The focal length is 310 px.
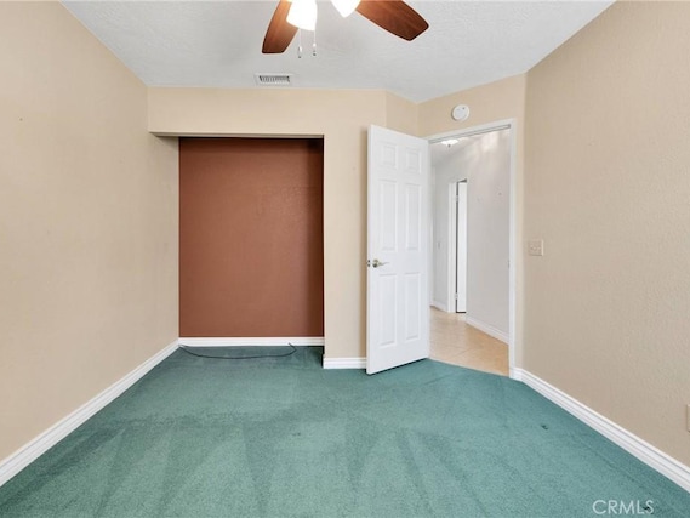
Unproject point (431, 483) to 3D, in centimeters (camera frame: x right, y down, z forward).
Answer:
(40, 104, 143)

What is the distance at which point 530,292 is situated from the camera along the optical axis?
245cm

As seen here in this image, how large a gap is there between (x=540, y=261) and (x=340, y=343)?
176 centimetres

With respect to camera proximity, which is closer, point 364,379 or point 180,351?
point 364,379

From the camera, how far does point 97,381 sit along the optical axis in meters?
2.03

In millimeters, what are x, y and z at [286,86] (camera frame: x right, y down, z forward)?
(-516, -1514, 2681)

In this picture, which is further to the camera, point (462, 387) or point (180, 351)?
point (180, 351)

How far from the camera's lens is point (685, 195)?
4.81ft

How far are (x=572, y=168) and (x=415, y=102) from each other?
1534 millimetres

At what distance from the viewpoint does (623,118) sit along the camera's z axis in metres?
1.74

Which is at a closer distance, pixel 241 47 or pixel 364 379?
pixel 241 47

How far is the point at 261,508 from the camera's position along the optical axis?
1.27m

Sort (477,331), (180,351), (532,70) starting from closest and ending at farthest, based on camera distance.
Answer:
(532,70), (180,351), (477,331)

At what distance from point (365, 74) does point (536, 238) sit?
1.88 metres

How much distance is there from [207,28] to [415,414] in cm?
284

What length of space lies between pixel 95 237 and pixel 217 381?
4.55ft

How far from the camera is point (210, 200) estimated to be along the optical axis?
327 cm

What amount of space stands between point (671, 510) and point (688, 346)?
0.70 m

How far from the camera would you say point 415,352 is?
114 inches

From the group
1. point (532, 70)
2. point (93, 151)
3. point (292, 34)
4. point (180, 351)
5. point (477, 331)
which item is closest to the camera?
point (292, 34)

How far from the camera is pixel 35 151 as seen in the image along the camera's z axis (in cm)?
158

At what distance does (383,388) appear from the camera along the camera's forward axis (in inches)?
93.8

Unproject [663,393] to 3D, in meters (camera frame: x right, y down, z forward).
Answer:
(1.58, 0.67, 1.55)
